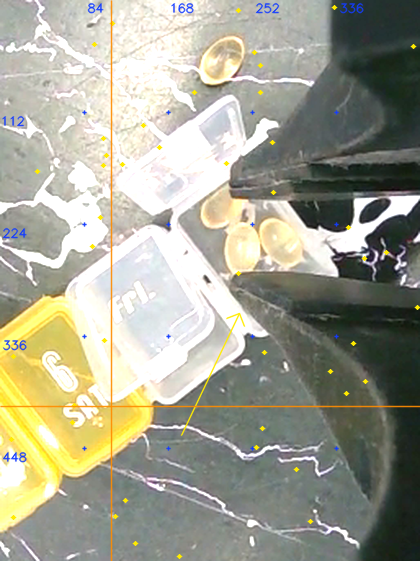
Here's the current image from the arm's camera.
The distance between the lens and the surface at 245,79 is 17.3 cm.
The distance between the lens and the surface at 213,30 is 17.1 cm.
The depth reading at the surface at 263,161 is 11.6 cm.
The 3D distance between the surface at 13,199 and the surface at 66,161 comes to 1.8 cm.
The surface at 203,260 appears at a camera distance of 17.1 cm.
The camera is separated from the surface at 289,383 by 18.9 cm.
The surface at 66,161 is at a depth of 17.5 cm.
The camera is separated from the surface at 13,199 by 17.7 cm.
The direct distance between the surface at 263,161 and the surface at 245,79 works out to 6.7 cm.
